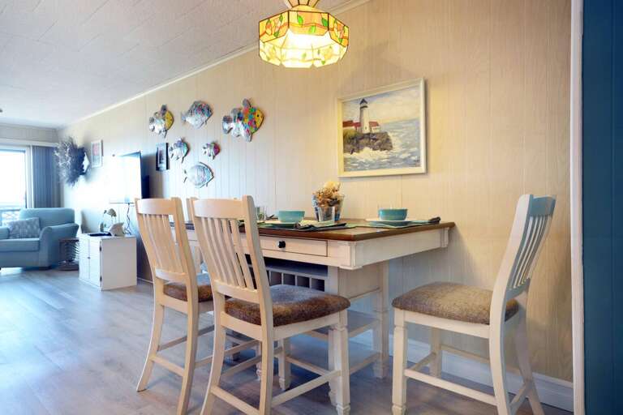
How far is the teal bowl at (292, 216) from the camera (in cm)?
199.0
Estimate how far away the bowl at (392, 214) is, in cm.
198.0
